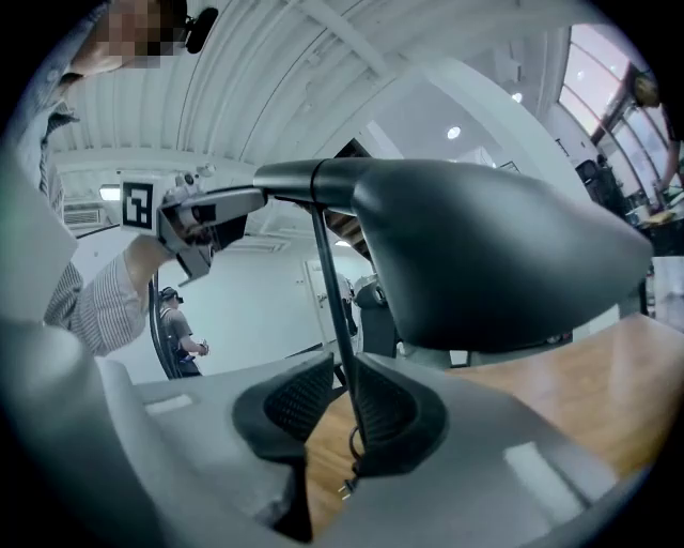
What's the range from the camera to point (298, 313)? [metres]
3.340 m
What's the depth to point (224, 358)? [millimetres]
2140 mm
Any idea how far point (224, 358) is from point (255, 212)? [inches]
98.2 in
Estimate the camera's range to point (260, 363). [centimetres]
248.2 cm
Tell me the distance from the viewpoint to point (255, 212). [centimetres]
245.1 cm
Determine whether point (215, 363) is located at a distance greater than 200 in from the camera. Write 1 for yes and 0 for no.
0
